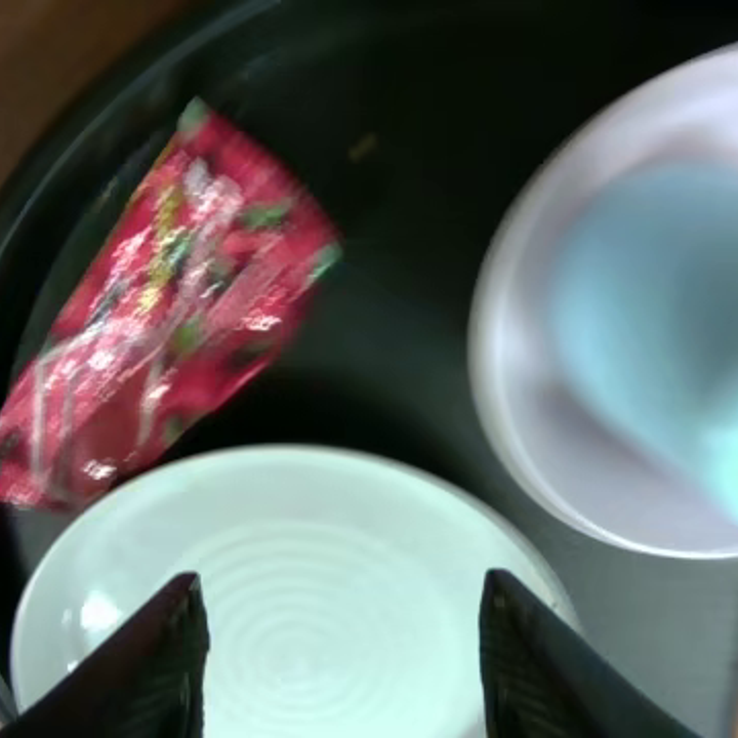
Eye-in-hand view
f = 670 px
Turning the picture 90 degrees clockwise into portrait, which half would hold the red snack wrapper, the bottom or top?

top

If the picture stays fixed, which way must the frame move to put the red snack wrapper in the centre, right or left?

left

